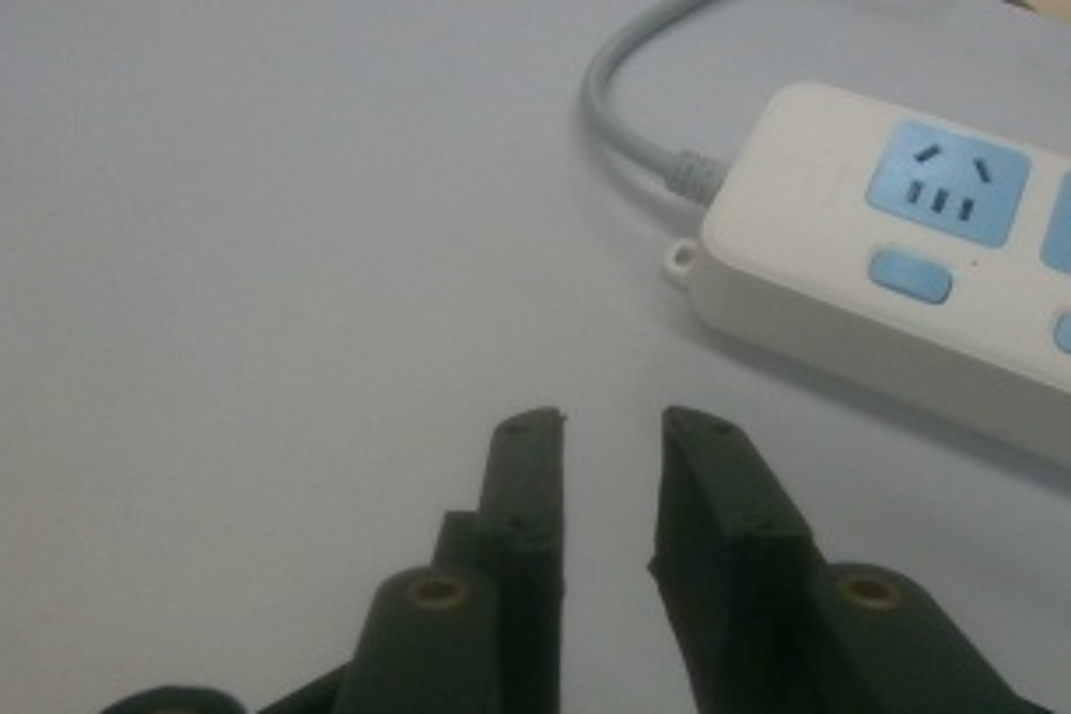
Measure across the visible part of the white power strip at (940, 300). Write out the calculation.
Physical size: about 7.3 cm
Endpoints: (902, 400), (1003, 139)
Size in the image = sqrt((1003 - 902)^2 + (400 - 139)^2) = 280 px
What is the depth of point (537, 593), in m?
0.08
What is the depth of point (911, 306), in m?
0.17
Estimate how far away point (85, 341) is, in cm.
21.3
